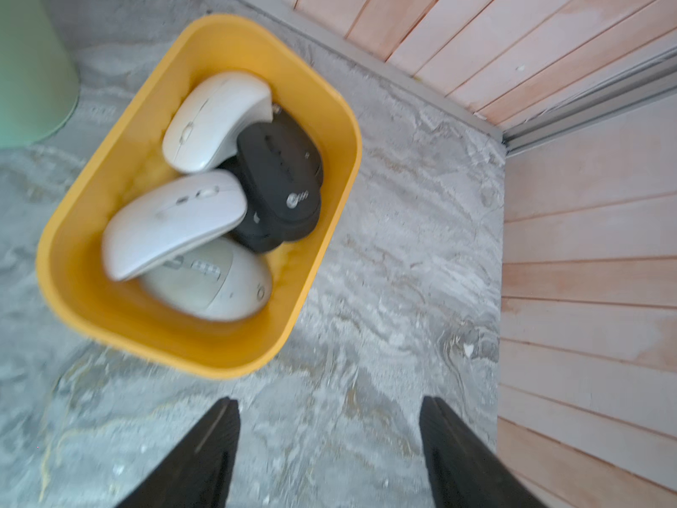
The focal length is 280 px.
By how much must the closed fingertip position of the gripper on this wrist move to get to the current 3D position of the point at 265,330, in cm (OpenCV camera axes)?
(-6.2, 1.1, 14.6)

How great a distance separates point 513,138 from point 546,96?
7.8cm

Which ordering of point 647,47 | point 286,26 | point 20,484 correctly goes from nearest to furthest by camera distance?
point 20,484 < point 286,26 < point 647,47

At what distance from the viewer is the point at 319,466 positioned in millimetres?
299

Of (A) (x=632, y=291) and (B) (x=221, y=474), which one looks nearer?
(B) (x=221, y=474)

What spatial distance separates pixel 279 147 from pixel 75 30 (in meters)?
0.19

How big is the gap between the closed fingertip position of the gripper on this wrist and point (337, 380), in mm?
233

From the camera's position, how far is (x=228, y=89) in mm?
237

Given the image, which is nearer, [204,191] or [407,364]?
[204,191]

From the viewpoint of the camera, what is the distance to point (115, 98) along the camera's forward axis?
0.771 ft

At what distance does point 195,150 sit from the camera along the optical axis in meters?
0.22

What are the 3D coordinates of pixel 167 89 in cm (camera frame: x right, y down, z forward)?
(-13.0, -11.6, 21.1)

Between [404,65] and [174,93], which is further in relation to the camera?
[404,65]

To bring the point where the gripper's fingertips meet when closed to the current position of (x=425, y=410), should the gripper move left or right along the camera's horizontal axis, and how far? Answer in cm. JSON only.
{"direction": "right", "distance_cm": 3.0}

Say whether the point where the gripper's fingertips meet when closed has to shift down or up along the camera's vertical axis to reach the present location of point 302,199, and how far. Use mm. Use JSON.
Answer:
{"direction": "up", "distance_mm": 94}

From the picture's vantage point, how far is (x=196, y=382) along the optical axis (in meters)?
0.25

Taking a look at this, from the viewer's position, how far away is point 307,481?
0.29 metres

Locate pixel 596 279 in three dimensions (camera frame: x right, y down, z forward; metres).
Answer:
(0.361, 0.033, 0.407)

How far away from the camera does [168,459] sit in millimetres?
66

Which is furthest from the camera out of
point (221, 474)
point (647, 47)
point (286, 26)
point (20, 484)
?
point (647, 47)

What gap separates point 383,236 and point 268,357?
20.2 cm

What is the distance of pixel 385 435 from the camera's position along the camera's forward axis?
0.34 meters

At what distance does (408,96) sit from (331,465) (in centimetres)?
43.8

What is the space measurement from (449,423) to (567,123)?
541mm

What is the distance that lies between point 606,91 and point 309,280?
0.49 metres

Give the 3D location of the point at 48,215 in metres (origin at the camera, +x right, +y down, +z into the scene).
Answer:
(-0.221, -0.027, 0.210)

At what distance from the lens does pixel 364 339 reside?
1.099ft
